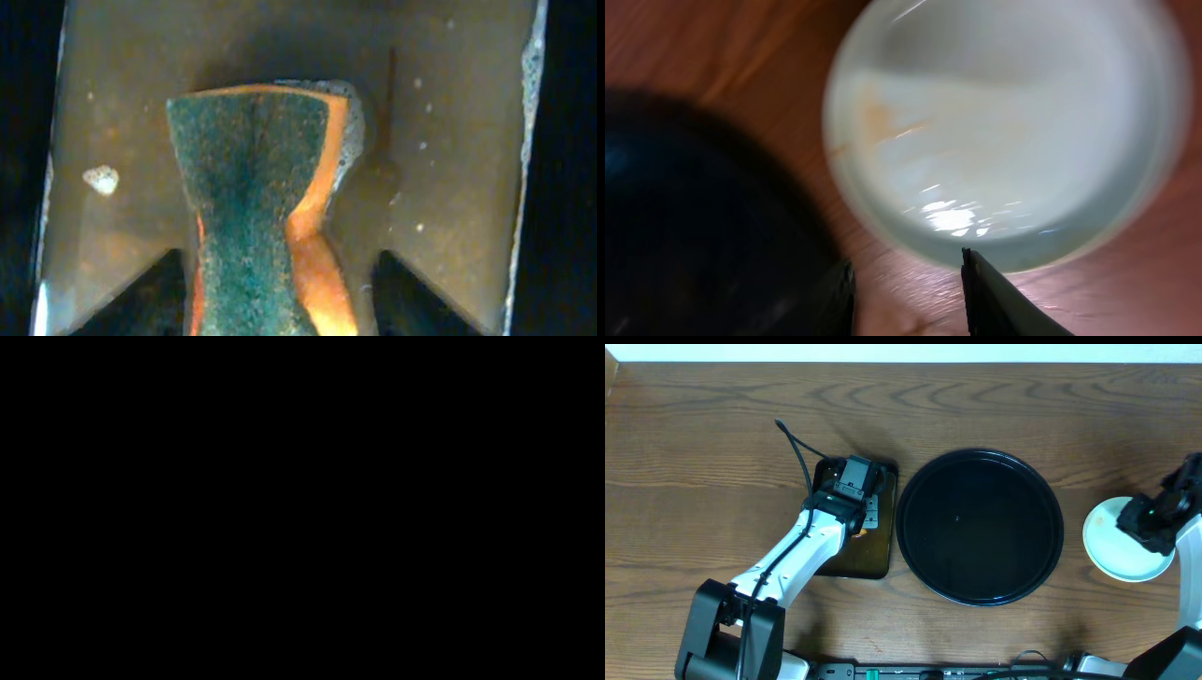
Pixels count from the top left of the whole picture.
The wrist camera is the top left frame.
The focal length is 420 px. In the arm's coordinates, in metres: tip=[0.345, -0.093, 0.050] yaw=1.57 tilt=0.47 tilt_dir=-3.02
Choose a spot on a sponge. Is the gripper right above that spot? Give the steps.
Sponge: at (249, 175)
Where the gripper would land: (276, 260)
Gap right in the picture ≈ -0.007 m
Gap up in the picture ≈ 0.021 m
Picture right, in the arm's axes = (cos(yaw), sin(yaw)) = (cos(1.57), sin(1.57)) = (0.001, 1.000)
Picture up, in the arm's axes = (-sin(yaw), cos(yaw)) = (-1.000, 0.001)
Move = gap right × picture right + gap up × picture up = -0.007 × (0.001, 1.000) + 0.021 × (-1.000, 0.001) = (-0.021, -0.007) m
Target = tip + move = (0.345, -0.093) + (-0.021, -0.007) = (0.324, -0.100) m
Distance to move = √((-0.021)² + (-0.007)²) = 0.022 m
Lined up (within 0.02 m)? 0.022 ≥ 0.02, so no
